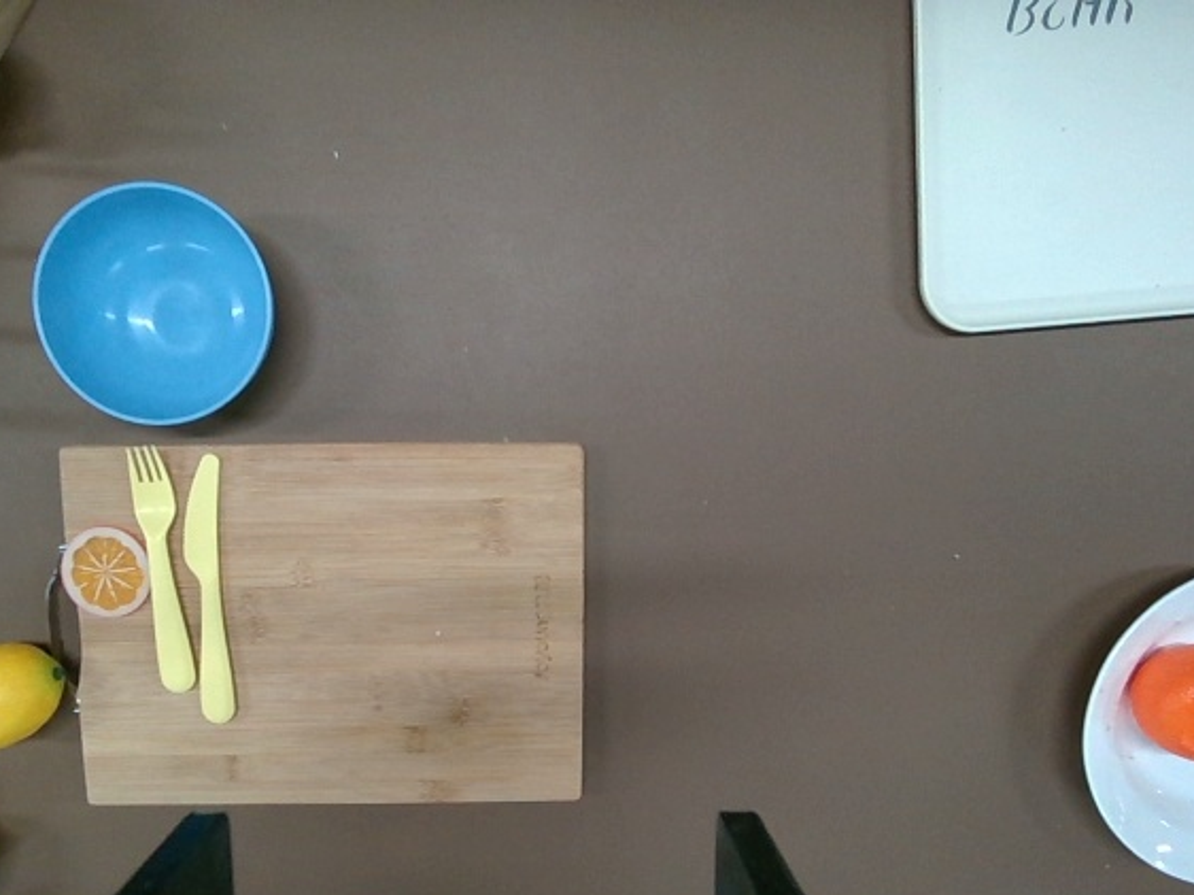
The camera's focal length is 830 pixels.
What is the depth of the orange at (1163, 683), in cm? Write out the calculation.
Real span ≈ 6.5 cm
Edge pixels: (1163, 647), (1163, 747)
Span in pixels = 747 − 647 = 100 px
Depth = focal length × real span / span in pixels = 830 × 6.5 / 100 = 54.0 cm
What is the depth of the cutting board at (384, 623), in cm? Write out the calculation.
Real span ≈ 32.2 cm
Edge pixels: (81, 623), (581, 623)
Span in pixels = 581 − 81 = 500 px
Depth = focal length × real span / span in pixels = 830 × 32.2 / 500 = 53.5 cm
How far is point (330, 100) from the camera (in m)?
0.503
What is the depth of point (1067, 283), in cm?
52.6
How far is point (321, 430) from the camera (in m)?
0.529
